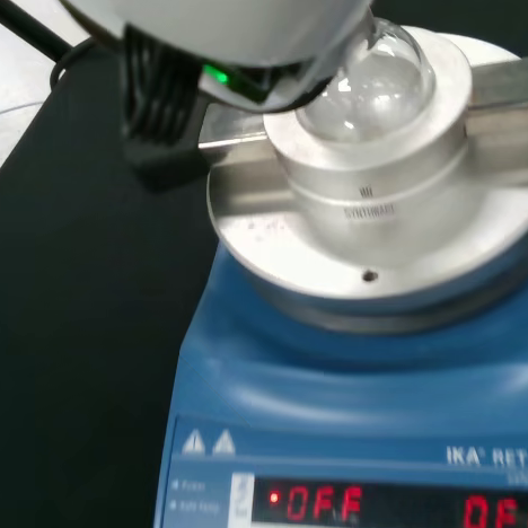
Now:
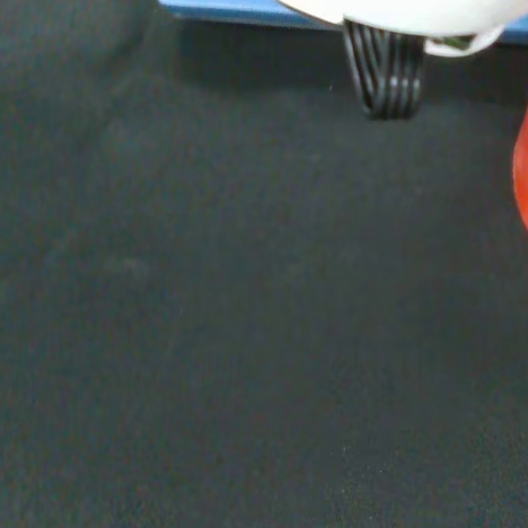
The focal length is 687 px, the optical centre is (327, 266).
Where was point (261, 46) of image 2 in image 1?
out of view
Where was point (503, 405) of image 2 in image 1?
out of view
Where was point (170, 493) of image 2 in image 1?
out of view
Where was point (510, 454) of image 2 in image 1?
out of view
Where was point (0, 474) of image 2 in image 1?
out of view
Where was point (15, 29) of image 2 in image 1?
out of view
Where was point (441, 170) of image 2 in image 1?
out of view
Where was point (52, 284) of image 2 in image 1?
out of view
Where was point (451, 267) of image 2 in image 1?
out of view
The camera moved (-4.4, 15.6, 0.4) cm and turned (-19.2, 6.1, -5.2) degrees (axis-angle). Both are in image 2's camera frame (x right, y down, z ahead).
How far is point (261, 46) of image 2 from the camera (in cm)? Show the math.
In image 1: out of view, so can't triangulate
Depth by eye ≈ 28.1 cm
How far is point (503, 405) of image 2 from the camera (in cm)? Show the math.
In image 1: out of view, so can't triangulate
Depth by eye ≈ 23.0 cm
